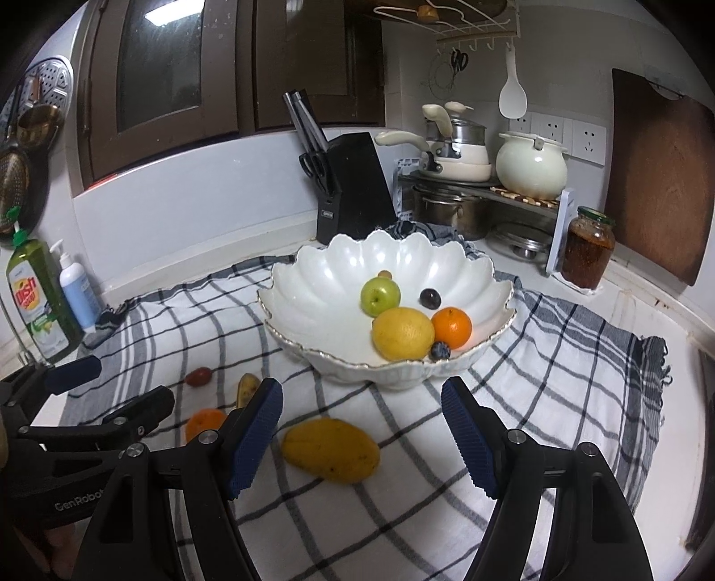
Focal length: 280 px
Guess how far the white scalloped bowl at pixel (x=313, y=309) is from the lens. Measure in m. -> Maybe 0.352 m.
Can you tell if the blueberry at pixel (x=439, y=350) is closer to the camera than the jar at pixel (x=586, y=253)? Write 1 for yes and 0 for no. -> 1
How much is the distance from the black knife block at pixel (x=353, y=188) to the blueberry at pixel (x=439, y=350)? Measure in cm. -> Roughly 36.5 cm.
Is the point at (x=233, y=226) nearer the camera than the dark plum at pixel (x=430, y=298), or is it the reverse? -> I'd say the dark plum at pixel (x=430, y=298).
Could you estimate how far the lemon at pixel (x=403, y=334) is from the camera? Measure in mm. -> About 246 mm from the camera.
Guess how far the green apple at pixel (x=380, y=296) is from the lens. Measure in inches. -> It's about 12.6 in away.
